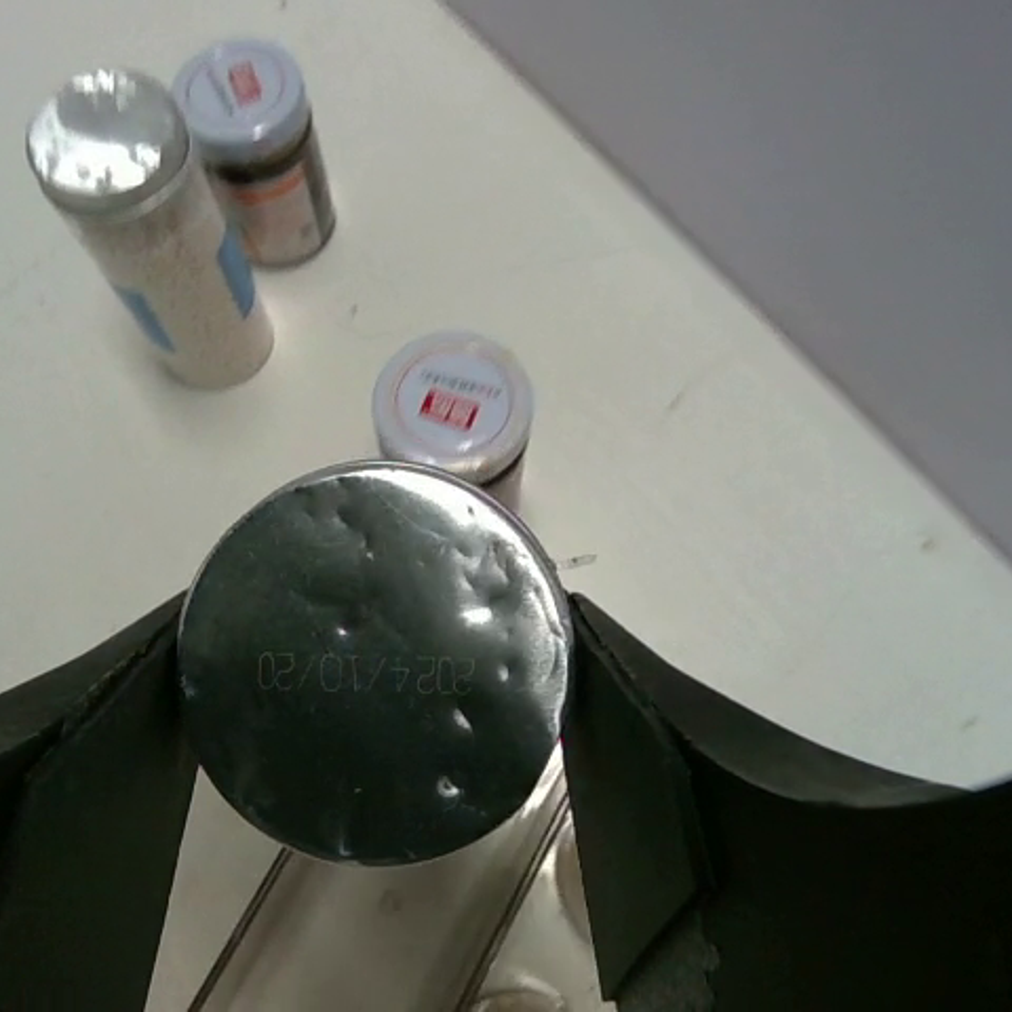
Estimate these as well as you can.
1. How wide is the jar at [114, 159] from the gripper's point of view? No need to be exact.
~5 centimeters.
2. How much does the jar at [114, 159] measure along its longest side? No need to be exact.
~16 centimeters.
